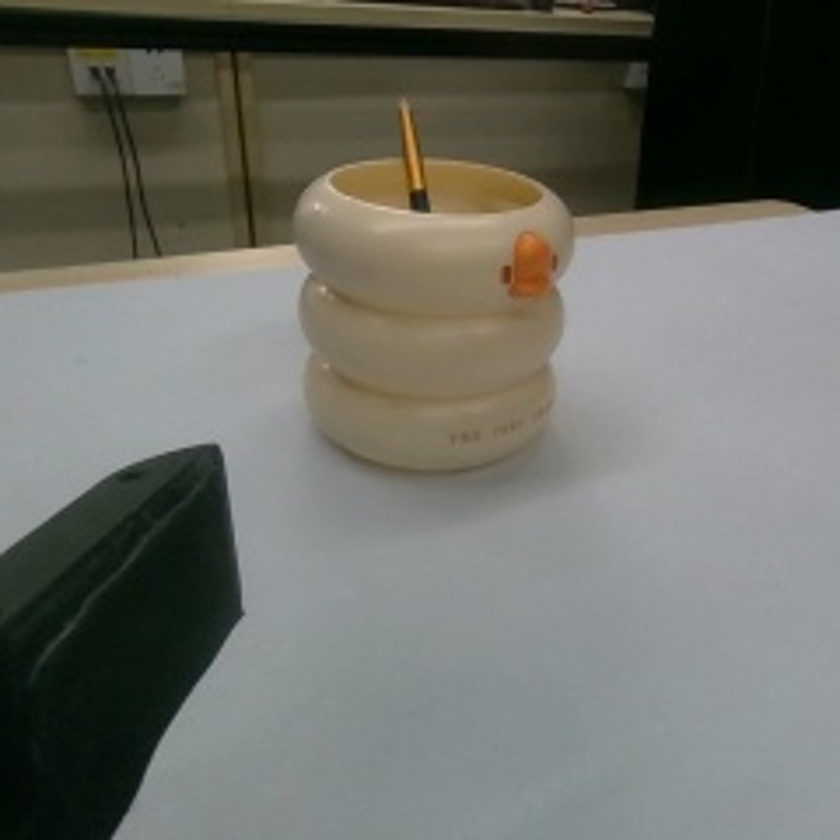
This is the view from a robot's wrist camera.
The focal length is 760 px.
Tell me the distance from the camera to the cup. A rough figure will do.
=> 25 cm
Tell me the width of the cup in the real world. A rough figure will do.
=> 9 cm
